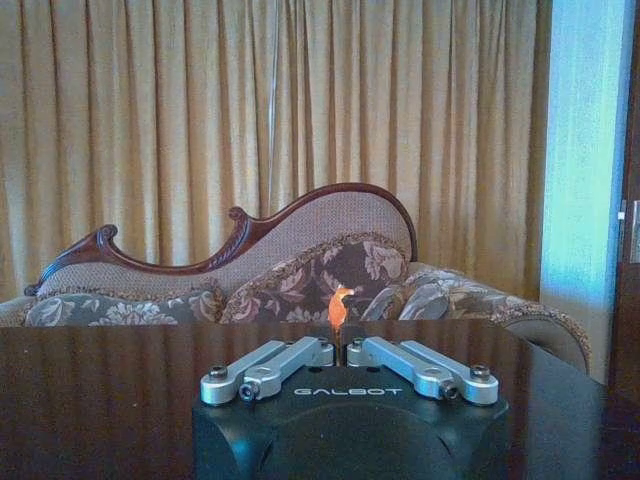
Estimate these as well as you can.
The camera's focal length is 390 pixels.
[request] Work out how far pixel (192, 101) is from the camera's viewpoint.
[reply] approx. 7.1 feet
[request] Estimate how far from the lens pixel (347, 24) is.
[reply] approx. 7.3 feet
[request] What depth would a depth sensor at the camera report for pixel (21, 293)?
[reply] approx. 7.1 feet
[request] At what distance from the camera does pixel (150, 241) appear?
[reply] approx. 7.2 feet
